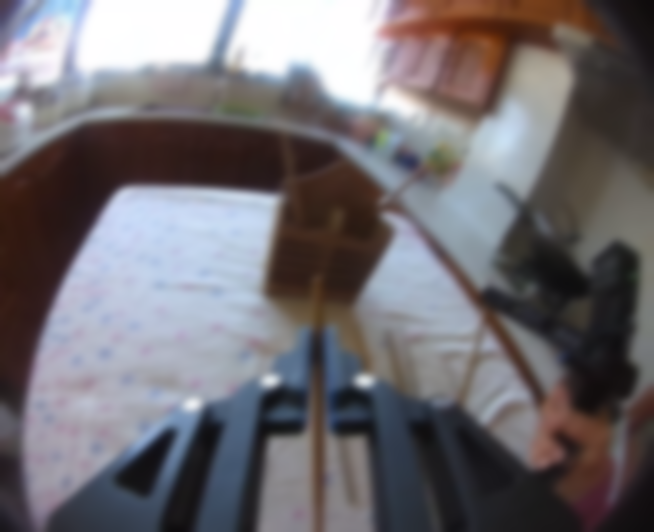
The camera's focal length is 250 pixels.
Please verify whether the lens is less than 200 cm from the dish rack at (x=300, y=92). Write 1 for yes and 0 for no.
1

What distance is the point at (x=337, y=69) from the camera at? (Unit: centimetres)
149.3

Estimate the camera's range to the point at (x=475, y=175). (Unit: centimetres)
80.3

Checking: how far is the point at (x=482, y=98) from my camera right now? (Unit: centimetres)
65.7

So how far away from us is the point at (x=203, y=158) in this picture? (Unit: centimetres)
110.8

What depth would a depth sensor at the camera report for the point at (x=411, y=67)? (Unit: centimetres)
99.0

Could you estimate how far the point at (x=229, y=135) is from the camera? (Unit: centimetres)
107.2

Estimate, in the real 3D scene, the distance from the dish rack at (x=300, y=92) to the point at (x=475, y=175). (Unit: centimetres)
113.1

